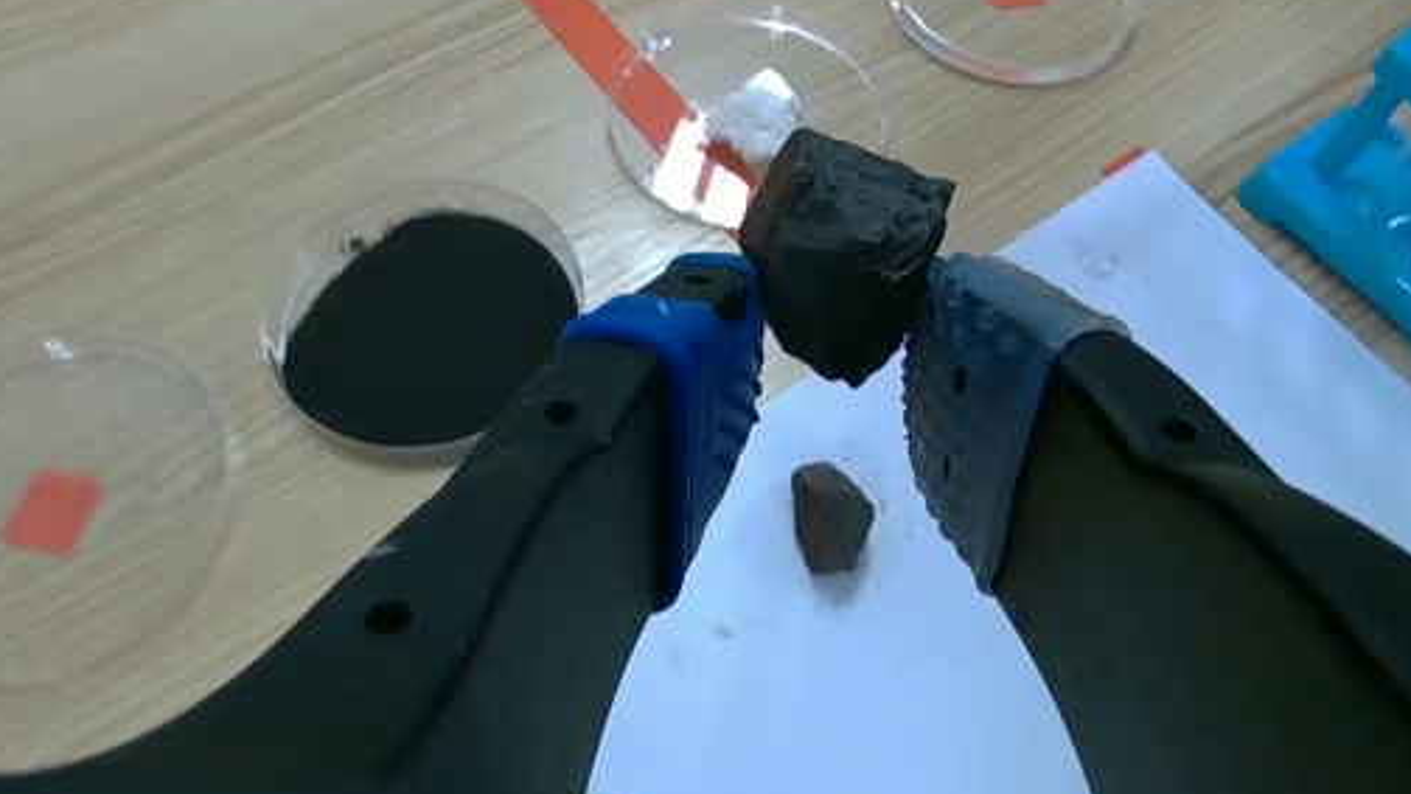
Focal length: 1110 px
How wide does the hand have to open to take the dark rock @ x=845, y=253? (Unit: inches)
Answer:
I'd estimate 1in.
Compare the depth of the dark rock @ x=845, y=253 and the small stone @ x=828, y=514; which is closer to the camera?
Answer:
Looks like the dark rock.
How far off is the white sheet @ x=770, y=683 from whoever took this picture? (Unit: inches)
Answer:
Looks like 10in.
